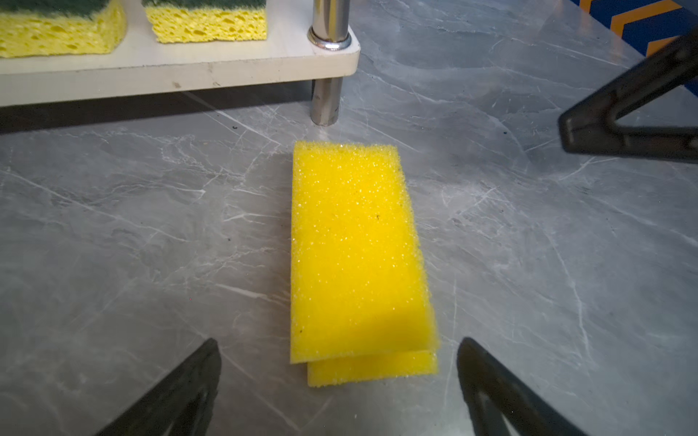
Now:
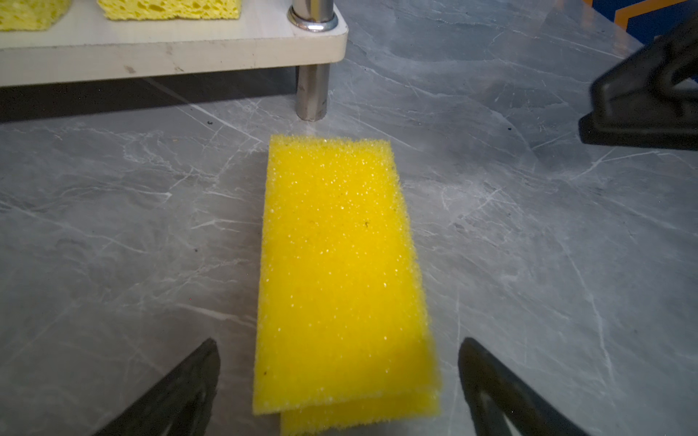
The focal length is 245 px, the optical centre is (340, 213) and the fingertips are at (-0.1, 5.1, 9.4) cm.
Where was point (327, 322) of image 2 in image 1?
[347, 294]
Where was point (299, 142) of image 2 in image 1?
[319, 147]
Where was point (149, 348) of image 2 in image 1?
[195, 319]
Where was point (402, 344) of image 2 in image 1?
[407, 313]
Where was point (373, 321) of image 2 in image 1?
[384, 294]
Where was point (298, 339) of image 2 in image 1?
[325, 307]
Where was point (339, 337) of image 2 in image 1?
[357, 306]
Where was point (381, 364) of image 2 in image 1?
[391, 327]
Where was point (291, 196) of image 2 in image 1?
[314, 192]
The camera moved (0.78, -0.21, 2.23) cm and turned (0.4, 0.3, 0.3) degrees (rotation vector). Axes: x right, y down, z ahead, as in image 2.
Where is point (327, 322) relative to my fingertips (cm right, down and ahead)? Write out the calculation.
Same point in image 1: (347, 294)
Lens distortion: small
With the camera's turn undone = (347, 294) rotated by (-0.4, -0.3, -0.3) degrees = (346, 296)
Disparity in y = 296 - 322 = -26 px
Pixels from centre = 296 - 213 = 83 px
Depth = (focal length × move down - pixels from centre × move ahead) / disparity = (245 × (-0.21) - 83 × 2.23) / (-26) = (-51.45 - 185.09) / (-26) = -236.54 / (-26) = 9.1 cm
Right of the camera ≈ -0.5 cm
Down from the camera ≈ 3.8 cm
Offset = (right, down, depth) - fingertips = (-0.5, 3.8, 9.1) - (-0.1, 5.1, 9.4) = (-0.4, -1.3, -0.3) cm
Between the fingers? maybe
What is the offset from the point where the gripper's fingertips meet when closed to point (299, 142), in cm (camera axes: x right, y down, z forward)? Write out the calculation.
Same point in image 1: (319, 147)
Lens distortion: small
With the camera's turn undone = (319, 147) rotated by (-0.4, -0.3, -0.3) degrees = (317, 149)
Disparity in x = 317 - 299 = 18 px
Pixels from centre = 317 - 340 = -23 px
Depth = (focal length × move right - pixels from centre × move ahead) / disparity = (245 × 0.78 - (-23) × 2.23) / 18 = (191.1 - (-51.29)) / 18 = 242.39 / 18 = 13.5 cm
Right of the camera ≈ -2.3 cm
Down from the camera ≈ -3.6 cm
Offset = (right, down, depth) - fingertips = (-2.3, -3.6, 13.5) - (-0.1, 5.1, 9.4) = (-2.2, -8.7, 4.1) cm
Between the fingers? no
